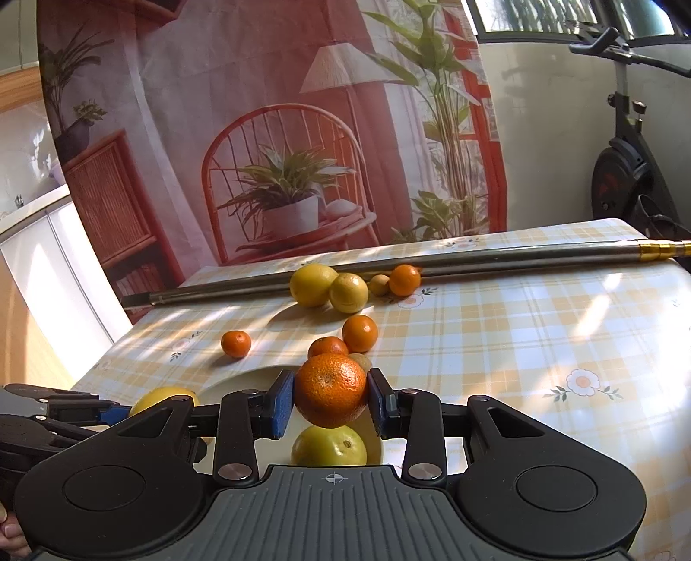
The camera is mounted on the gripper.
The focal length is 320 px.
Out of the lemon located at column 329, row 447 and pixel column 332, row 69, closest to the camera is the lemon located at column 329, row 447.
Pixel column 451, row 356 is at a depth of 0.27 m.
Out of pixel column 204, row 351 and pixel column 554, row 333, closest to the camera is pixel column 554, row 333.
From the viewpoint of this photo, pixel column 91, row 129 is 0.52 m away.
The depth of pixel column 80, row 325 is 1.01 m.
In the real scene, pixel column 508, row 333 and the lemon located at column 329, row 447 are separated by 0.20 m, point to point.
